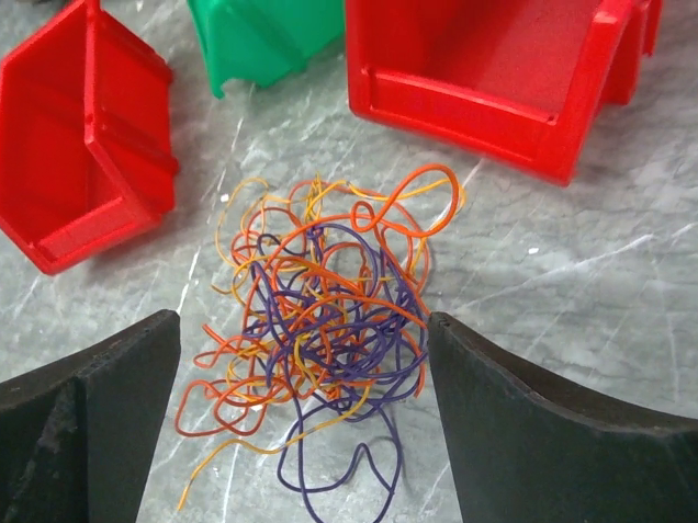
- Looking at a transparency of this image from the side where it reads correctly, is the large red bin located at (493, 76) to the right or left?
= right
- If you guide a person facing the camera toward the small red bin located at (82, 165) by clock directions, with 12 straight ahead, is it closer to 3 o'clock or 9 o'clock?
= 3 o'clock
